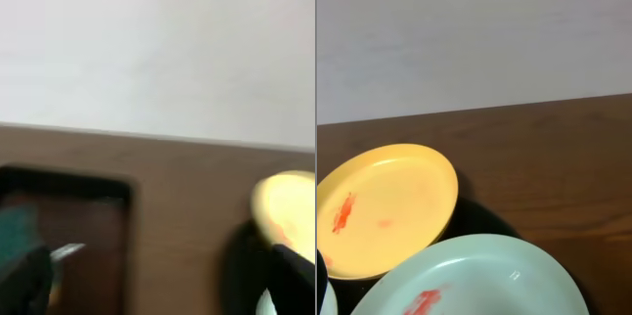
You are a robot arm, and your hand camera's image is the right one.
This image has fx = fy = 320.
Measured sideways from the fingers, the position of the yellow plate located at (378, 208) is 0.11 m to the left.
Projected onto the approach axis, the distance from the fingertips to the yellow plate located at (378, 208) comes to 0.23 m.
